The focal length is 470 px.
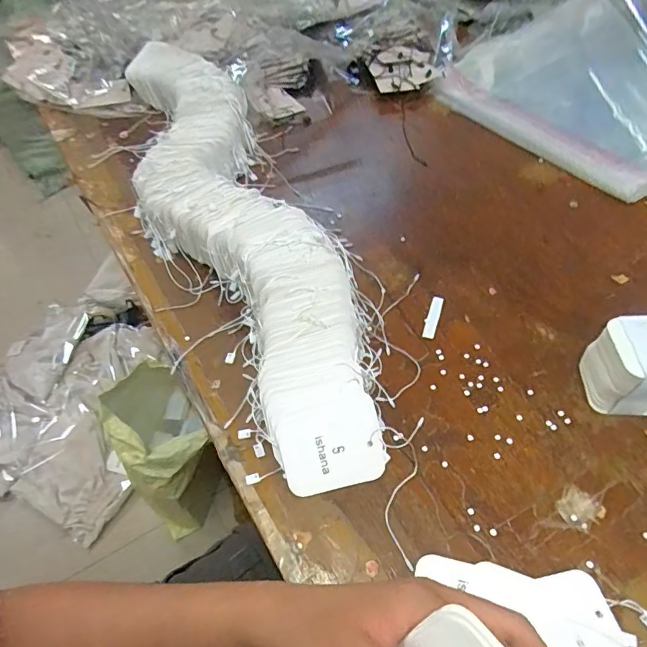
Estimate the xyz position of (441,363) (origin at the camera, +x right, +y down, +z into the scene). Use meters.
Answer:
(0.096, 0.034, 0.389)

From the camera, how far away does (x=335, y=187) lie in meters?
0.540

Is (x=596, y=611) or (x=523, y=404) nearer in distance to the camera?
(x=596, y=611)

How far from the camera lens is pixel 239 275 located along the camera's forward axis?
42.3cm

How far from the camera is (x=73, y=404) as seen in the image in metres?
1.129

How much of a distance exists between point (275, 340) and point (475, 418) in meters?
0.162

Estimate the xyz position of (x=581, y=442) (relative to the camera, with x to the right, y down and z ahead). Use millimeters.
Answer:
(185, 86, 341)

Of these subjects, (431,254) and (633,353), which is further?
(431,254)

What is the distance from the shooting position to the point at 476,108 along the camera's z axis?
609 mm

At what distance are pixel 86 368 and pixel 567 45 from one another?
1.166 m

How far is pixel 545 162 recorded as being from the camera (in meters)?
0.544

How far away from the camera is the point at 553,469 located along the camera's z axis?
12.92 inches

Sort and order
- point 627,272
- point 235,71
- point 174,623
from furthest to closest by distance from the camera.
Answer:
point 235,71, point 627,272, point 174,623

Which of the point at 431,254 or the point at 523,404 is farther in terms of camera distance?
the point at 431,254

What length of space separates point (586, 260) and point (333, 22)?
0.487 metres

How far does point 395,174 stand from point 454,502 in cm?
36.1

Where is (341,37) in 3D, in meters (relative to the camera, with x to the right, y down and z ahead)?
(0.023, -0.387, 0.692)

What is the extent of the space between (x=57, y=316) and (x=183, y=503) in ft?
2.296

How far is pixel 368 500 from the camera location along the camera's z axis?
12.54 inches

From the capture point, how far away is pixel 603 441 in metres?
0.341

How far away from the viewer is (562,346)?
39.7 cm

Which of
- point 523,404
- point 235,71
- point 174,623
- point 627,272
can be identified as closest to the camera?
point 174,623

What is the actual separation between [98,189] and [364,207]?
31.3 centimetres
